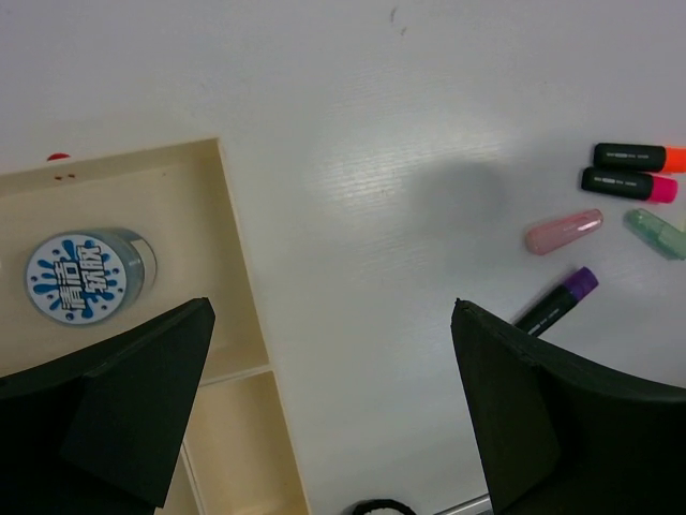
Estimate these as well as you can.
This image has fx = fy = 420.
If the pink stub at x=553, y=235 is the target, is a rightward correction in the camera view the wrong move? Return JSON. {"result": "no"}
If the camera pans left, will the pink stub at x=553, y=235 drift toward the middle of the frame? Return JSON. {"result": "no"}
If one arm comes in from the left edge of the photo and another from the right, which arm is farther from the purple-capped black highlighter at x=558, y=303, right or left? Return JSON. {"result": "left"}
